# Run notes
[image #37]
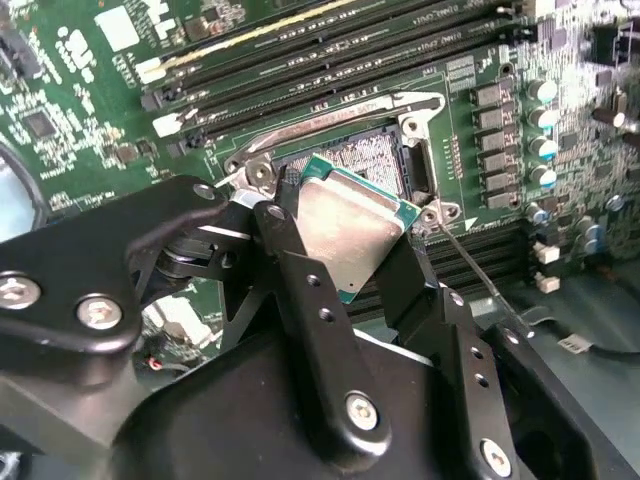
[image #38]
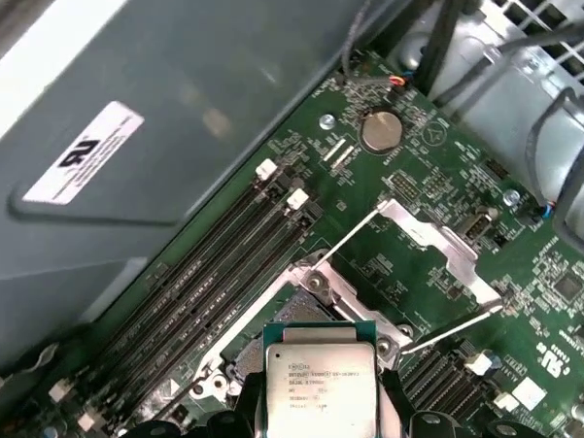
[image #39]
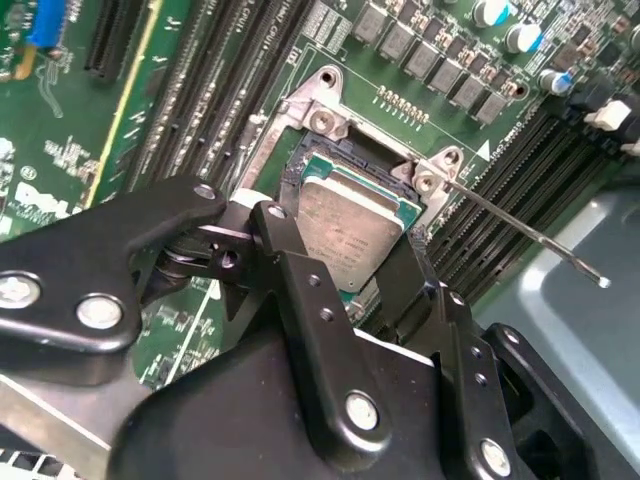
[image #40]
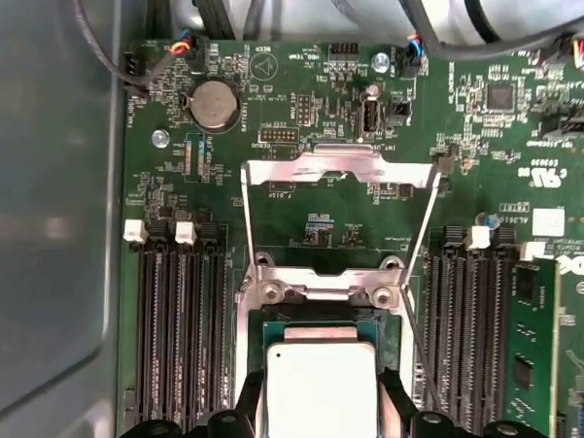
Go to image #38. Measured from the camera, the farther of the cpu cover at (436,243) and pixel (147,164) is the cpu cover at (436,243).
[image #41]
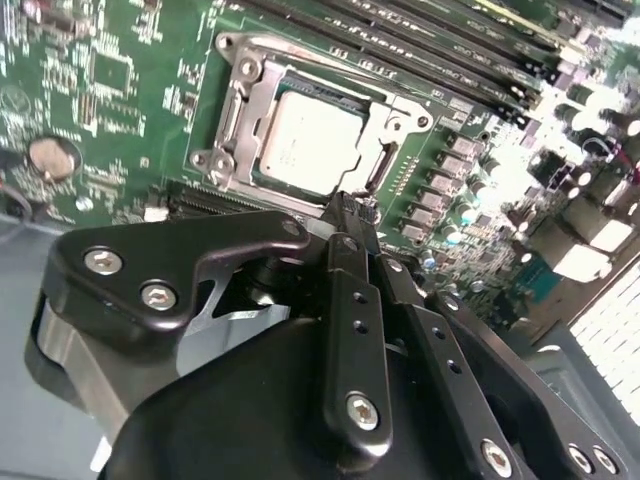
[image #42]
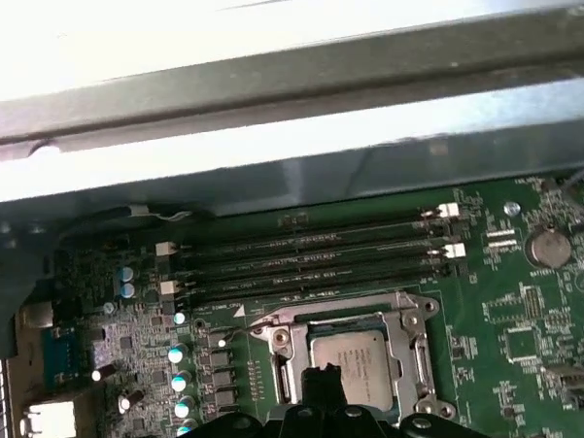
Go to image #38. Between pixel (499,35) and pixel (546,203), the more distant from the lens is pixel (499,35).
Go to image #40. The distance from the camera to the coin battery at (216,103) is 16.2 centimetres.
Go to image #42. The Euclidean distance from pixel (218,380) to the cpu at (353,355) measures 7.3 centimetres.
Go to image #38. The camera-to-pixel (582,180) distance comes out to 14.9 centimetres.
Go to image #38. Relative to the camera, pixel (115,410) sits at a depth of 19.3 centimetres.
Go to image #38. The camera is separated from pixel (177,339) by 19.9 centimetres.
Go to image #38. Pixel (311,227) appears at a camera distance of 19.7 centimetres.
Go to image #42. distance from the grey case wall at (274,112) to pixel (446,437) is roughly 9.2 centimetres
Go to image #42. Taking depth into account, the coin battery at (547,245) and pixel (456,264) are 5.4 centimetres apart.
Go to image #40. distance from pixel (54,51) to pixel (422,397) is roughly 19.2 centimetres
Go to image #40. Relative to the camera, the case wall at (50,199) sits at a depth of 12.5 centimetres.
